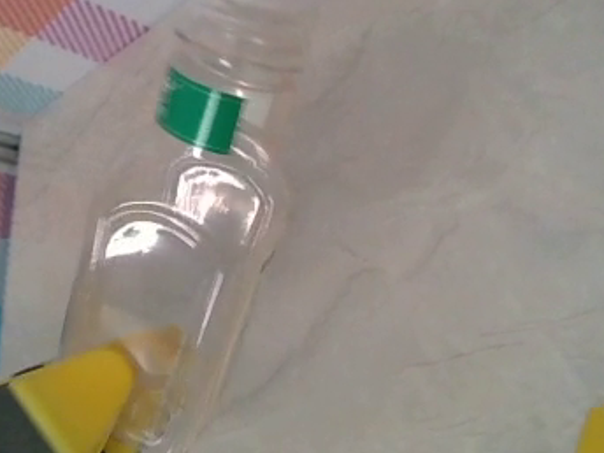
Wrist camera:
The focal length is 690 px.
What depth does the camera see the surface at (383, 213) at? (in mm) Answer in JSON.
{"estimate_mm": 399}
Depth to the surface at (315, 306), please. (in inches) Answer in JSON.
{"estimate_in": 16.6}
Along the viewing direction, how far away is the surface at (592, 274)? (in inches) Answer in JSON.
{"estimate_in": 12.4}
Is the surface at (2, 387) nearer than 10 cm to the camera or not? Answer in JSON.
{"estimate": false}
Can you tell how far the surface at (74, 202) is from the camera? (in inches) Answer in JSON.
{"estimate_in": 26.5}
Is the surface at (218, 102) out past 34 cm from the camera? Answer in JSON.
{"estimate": false}
